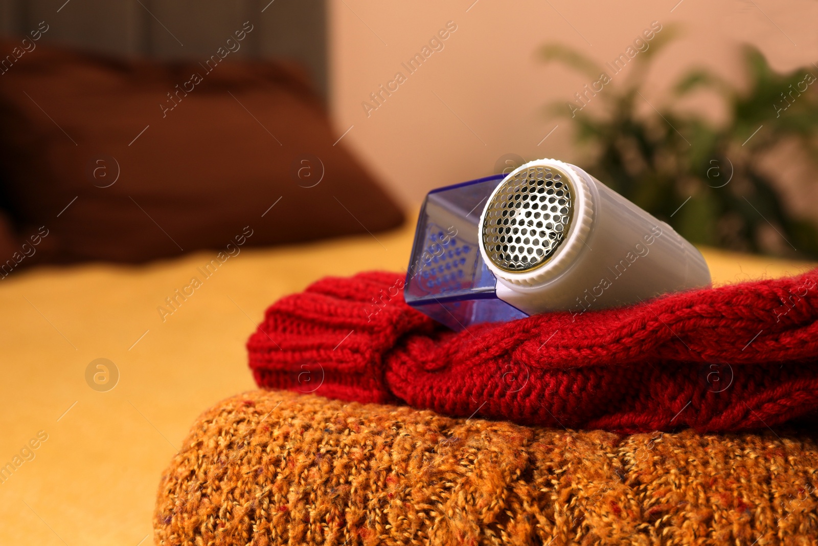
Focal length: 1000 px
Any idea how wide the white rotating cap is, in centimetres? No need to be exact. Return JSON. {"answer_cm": 5}
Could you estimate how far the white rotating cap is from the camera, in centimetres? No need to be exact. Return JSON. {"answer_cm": 40}
